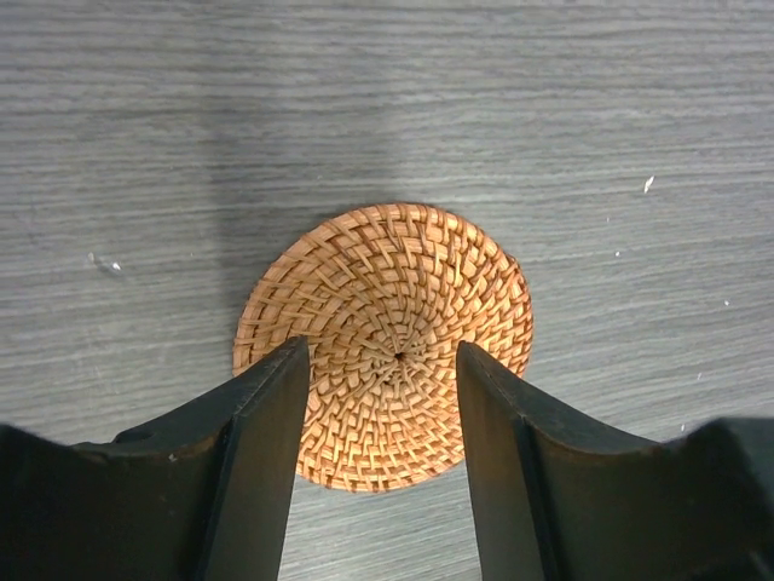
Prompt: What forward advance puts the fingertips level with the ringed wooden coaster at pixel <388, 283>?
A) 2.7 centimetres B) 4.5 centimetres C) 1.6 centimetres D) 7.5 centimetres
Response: C) 1.6 centimetres

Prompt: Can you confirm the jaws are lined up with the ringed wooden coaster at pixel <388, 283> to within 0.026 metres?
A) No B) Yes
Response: B) Yes

